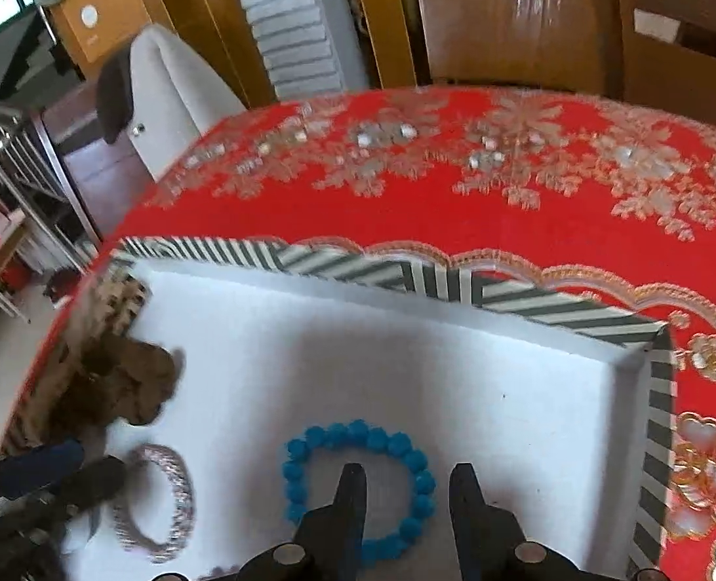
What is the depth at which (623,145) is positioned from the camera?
0.848 feet

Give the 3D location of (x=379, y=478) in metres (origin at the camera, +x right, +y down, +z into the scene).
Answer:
(0.007, 0.072, 0.145)

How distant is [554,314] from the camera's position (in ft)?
0.47

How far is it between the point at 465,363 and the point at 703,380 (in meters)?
0.12

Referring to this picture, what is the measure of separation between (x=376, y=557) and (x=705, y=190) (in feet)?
1.05

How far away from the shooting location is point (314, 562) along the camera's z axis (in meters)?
0.07

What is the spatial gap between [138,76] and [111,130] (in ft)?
0.38

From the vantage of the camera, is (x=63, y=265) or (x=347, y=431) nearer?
(x=347, y=431)

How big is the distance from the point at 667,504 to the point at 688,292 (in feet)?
0.45

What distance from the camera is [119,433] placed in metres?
0.19

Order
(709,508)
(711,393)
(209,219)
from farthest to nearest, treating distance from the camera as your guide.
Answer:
1. (209,219)
2. (711,393)
3. (709,508)

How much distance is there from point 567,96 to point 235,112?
0.60 metres

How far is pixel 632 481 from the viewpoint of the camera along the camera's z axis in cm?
10.6

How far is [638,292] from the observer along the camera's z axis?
17.2cm

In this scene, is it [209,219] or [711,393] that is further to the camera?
[209,219]

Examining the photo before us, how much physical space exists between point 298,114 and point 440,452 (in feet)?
1.23

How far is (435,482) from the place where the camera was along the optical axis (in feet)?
0.45

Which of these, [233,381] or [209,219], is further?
[209,219]

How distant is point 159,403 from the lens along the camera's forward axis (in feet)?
0.62

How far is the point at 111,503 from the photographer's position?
0.17 metres

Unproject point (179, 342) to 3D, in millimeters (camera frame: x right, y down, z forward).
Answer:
(-107, 27, 223)

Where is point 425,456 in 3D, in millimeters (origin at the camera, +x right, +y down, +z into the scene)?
(25, 62, 141)

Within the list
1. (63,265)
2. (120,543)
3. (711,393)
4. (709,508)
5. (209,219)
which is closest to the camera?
(709,508)
